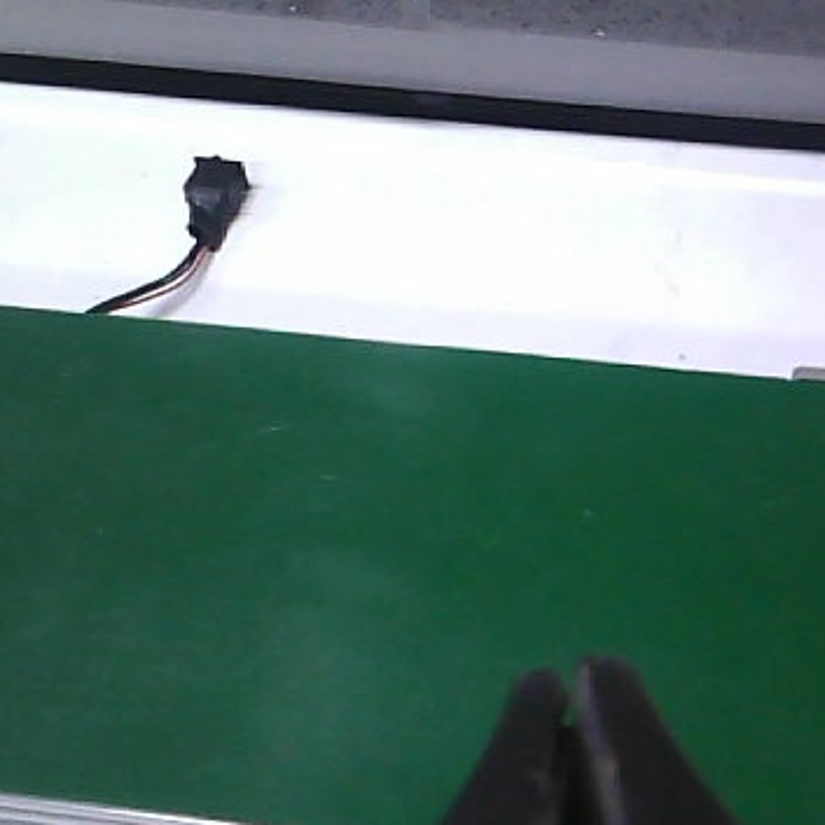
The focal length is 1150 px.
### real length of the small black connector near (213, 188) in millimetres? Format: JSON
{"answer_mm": 35}

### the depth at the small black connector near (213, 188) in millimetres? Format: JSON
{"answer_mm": 470}

